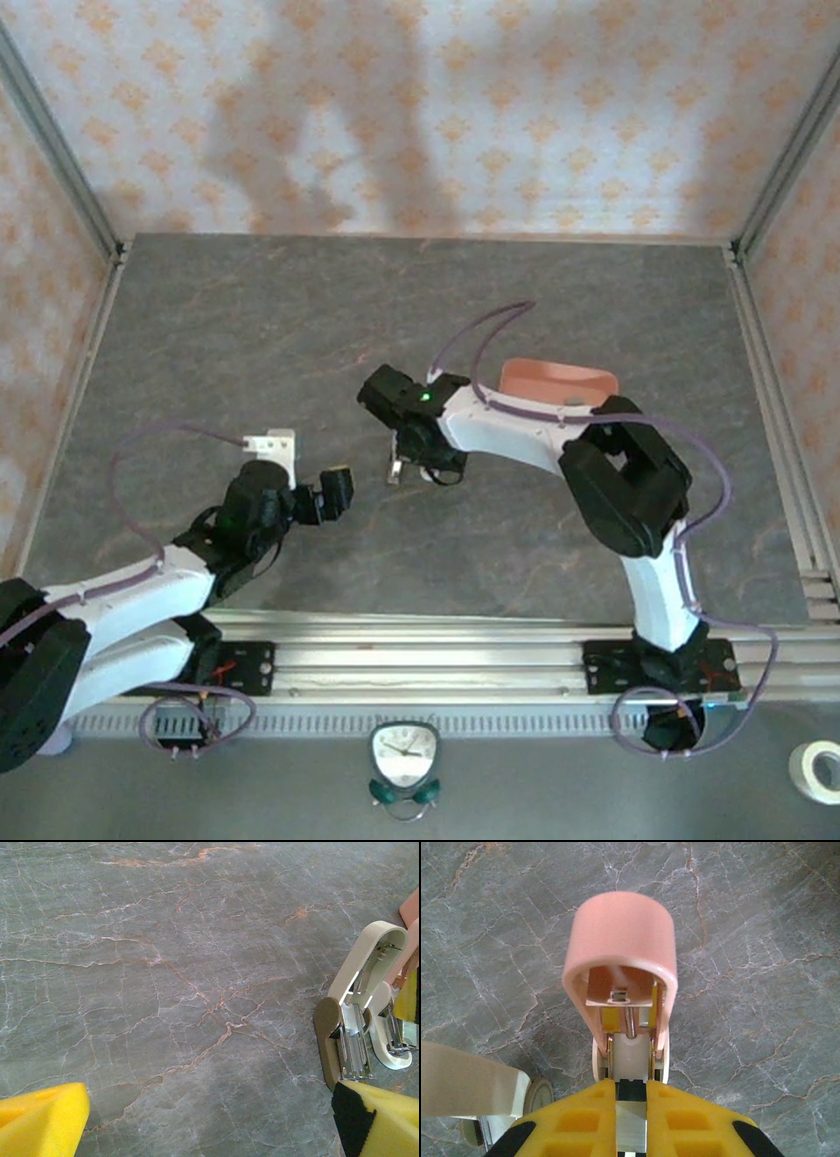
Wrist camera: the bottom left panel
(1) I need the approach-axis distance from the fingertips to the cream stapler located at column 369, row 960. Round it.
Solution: Something like 0.09 meters.
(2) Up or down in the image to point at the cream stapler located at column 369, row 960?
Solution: It has to go up to point at the cream stapler located at column 369, row 960.
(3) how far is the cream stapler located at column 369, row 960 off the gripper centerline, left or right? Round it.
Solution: For the cream stapler located at column 369, row 960: 0.10 meters right.
